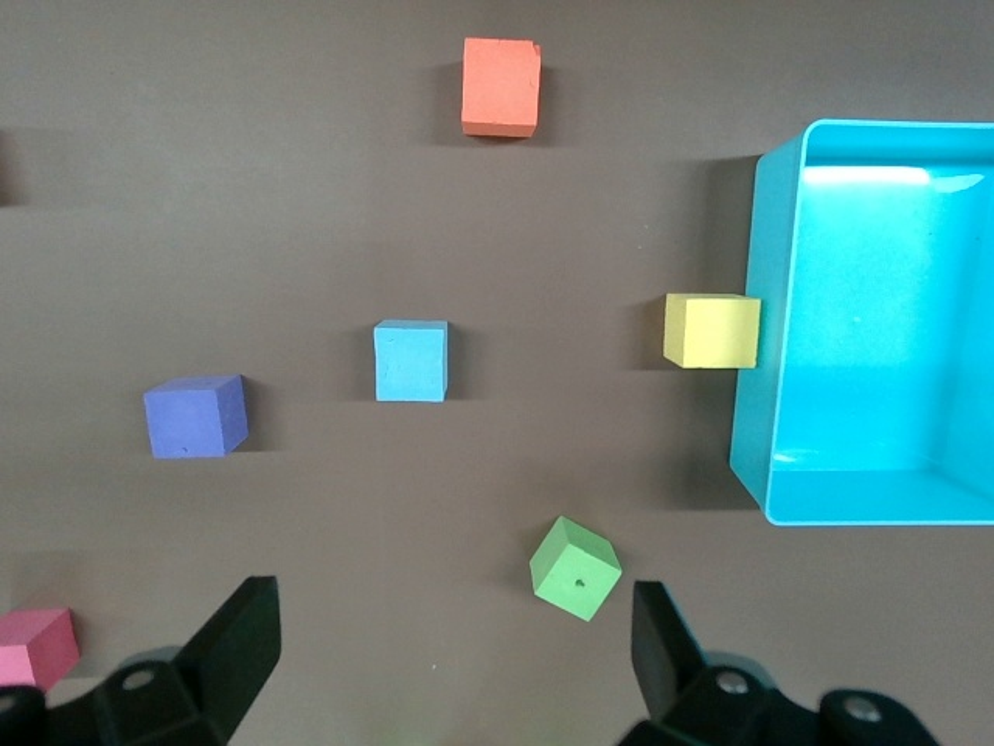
If I poke the free block seen at (198, 420) on its right side, will it slide toward the centre of the photo?
Options: no | yes
no
In a left-right mirrored copy of the photo, which side of the orange block seen at (502, 69) is the yellow cube seen at (712, 330) on, left or right?
Options: right | left
left
Does the yellow cube seen at (712, 330) lie within pixel columns width / 2 to width?
Options: no | yes
yes
